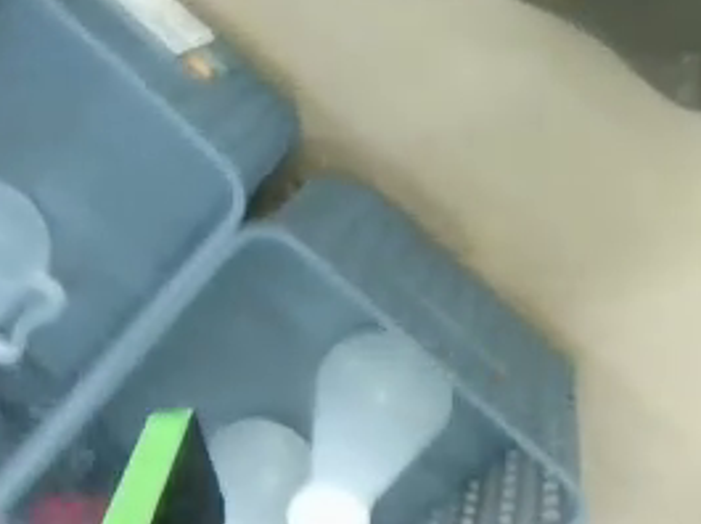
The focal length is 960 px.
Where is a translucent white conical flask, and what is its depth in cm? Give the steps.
Pixel: (382, 395)
Edge pixels: (313, 412), (401, 475)
Size in pixels = √((401 - 313)² + (475 - 412)²) = 108 px
Real size ≈ 6.1 cm
Distance = focal length · real size / size in pixels = 960 · 6.1 / 108 = 54.2 cm
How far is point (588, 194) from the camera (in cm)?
52.5
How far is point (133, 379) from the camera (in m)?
0.62
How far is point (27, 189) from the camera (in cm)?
59.6
